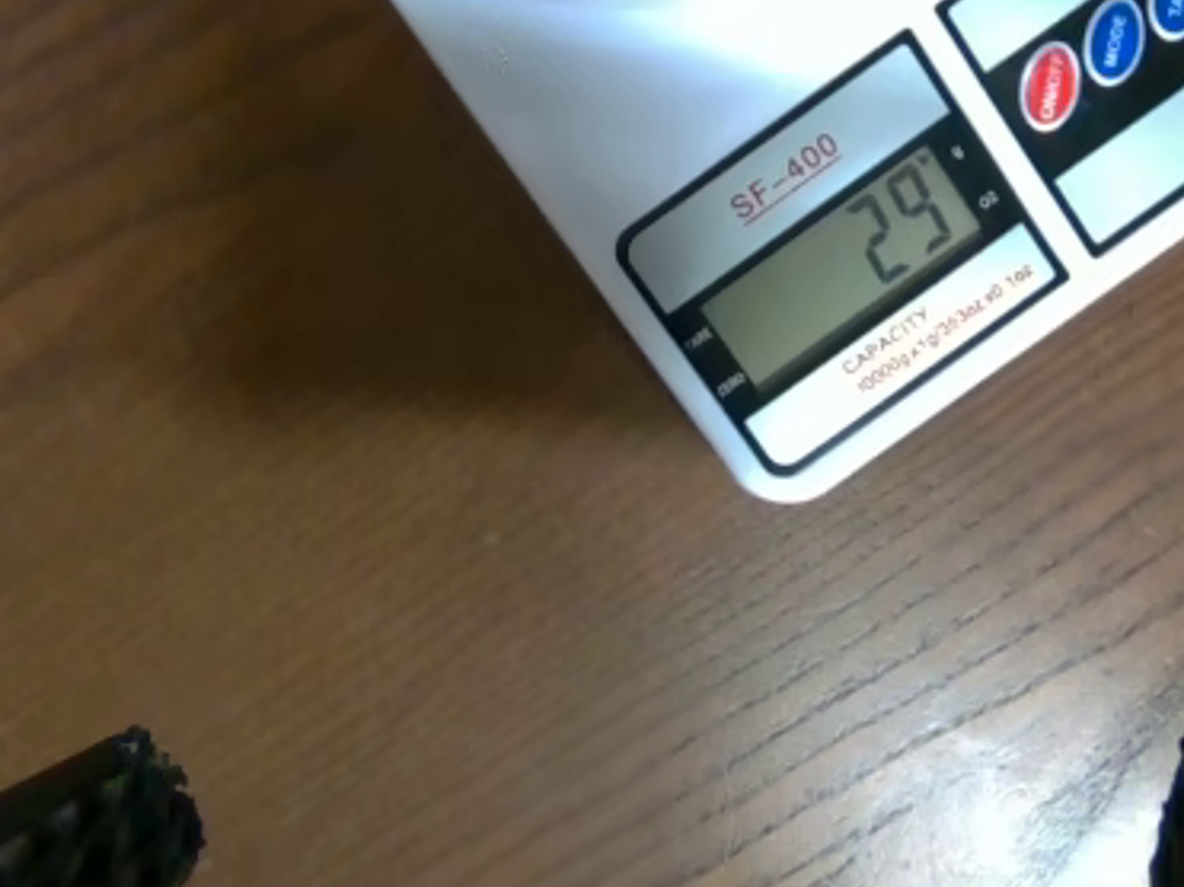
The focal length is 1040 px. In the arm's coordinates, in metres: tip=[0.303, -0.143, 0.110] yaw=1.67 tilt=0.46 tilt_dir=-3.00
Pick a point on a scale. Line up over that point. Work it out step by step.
Scale: pixel (869, 103)
Going straight down, the gripper lands at: (688, 608)
Error right in the image ≈ 0.033 m
Error up in the image ≈ 0.096 m
Image right, in the arm's axes = (cos(yaw), sin(yaw)) = (cos(1.67), sin(1.67)) = (-0.099, 0.995)
Image up, in the arm's axes = (-sin(yaw), cos(yaw)) = (-0.995, -0.099)
Move = error right · image right + error up · image up = 0.033 · (-0.099, 0.995) + 0.096 · (-0.995, -0.099) = (-0.099, 0.023) m
New position = tip + move = (0.303, -0.143) + (-0.099, 0.023) = (0.204, -0.120) m
Distance to move = √((-0.099)² + 0.023²) = 0.102 m
Lined up before the move (within 0.02 m)? 0.102 ≥ 0.02, so no
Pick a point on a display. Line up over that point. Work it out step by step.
Display: pixel (904, 221)
Going straight down, the gripper lands at: (688, 608)
Error right in the image ≈ 0.040 m
Error up in the image ≈ 0.075 m
Image right, in the arm's axes = (cos(yaw), sin(yaw)) = (cos(1.67), sin(1.67)) = (-0.099, 0.995)
Image up, in the arm's axes = (-sin(yaw), cos(yaw)) = (-0.995, -0.099)
Move = error right · image right + error up · image up = 0.040 · (-0.099, 0.995) + 0.075 · (-0.995, -0.099) = (-0.079, 0.032) m
New position = tip + move = (0.303, -0.143) + (-0.079, 0.032) = (0.224, -0.111) m
Distance to move = √((-0.079)² + 0.032²) = 0.085 m
Lined up before the move (within 0.02 m)? 0.085 ≥ 0.02, so no
